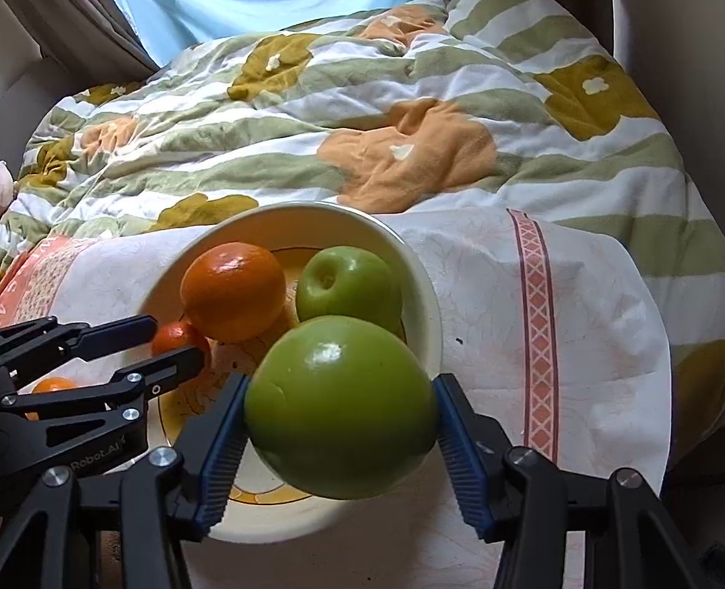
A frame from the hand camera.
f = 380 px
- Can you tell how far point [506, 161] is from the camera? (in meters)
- 0.483 meters
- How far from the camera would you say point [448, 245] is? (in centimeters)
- 23.2 centimeters
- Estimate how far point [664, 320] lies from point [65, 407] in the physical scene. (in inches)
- 19.2 inches
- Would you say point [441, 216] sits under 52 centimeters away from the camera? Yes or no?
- Yes
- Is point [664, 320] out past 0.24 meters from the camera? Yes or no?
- Yes
